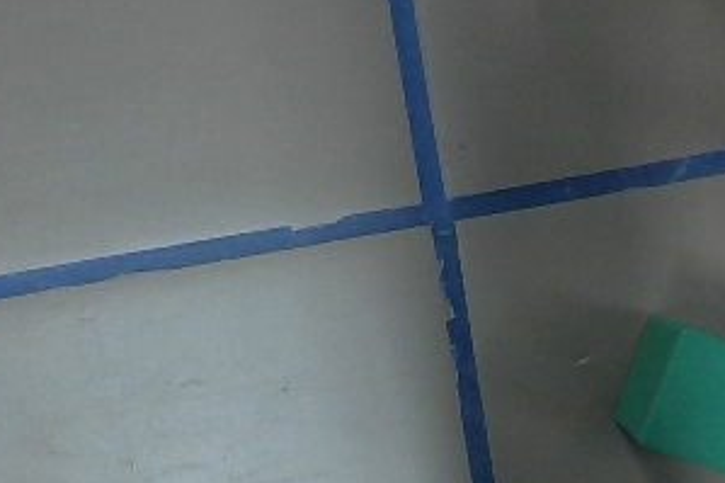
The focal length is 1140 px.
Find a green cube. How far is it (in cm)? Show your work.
Position in the image: (704, 399)
Edge pixels: (685, 457), (724, 340)
Size in pixels = √((724 − 685)² + (457 − 340)²) = 123 px
Real size ≈ 4.9 cm
Distance = focal length × real size ÷ size in pixels = 1140 × 4.9 ÷ 123 = 45.4 cm
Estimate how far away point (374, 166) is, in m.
0.477
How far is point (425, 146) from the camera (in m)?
0.476
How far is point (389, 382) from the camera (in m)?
0.496
